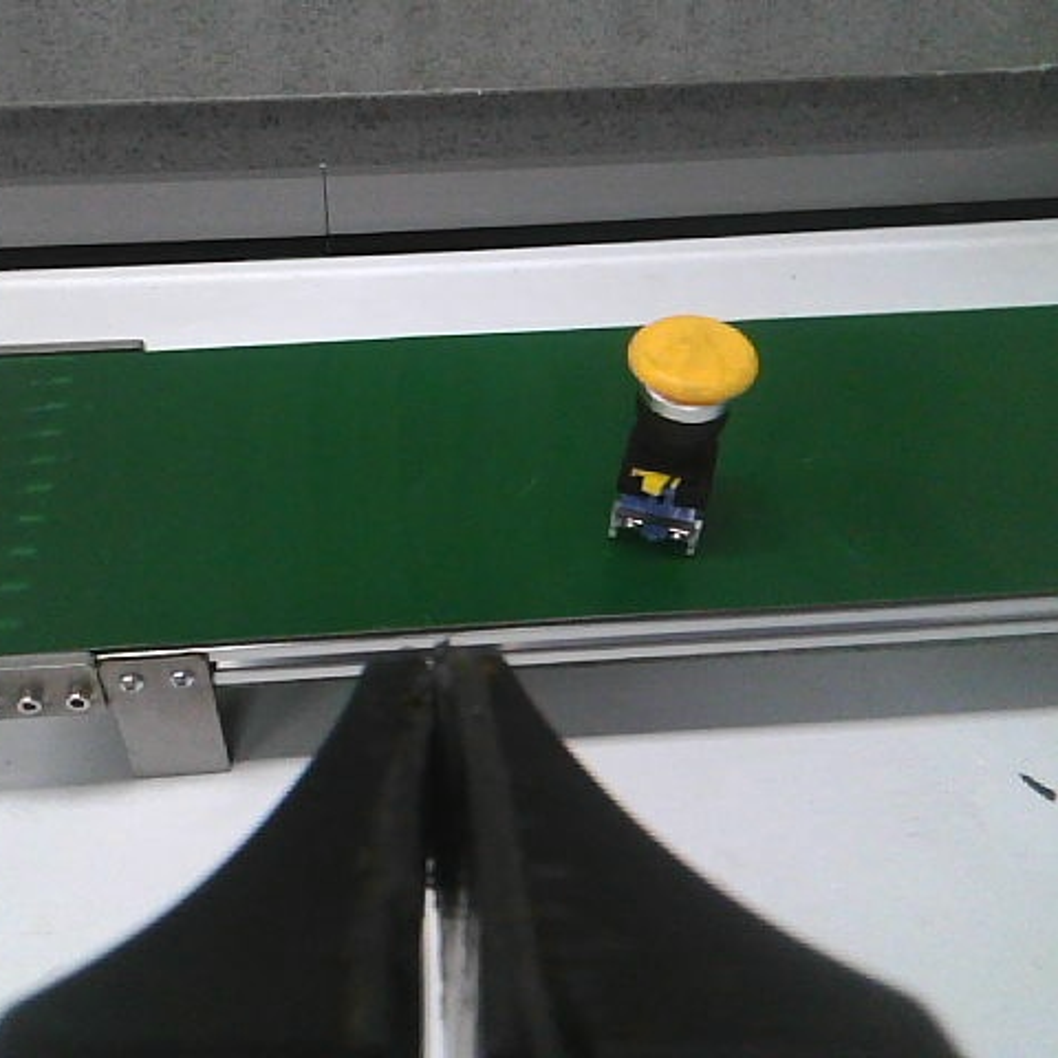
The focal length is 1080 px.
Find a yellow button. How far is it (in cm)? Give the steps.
Pixel: (686, 358)
Endpoints: (629, 360), (757, 360)
Apparent span = 757 - 629 = 128 px
Actual span ≈ 3.7 cm
Distance from the camera = focal length × actual span / apparent span = 1080 × 3.7 / 128 = 31.2 cm
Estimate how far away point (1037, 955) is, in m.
0.343
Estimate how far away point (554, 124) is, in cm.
55.7
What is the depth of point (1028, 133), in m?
0.584
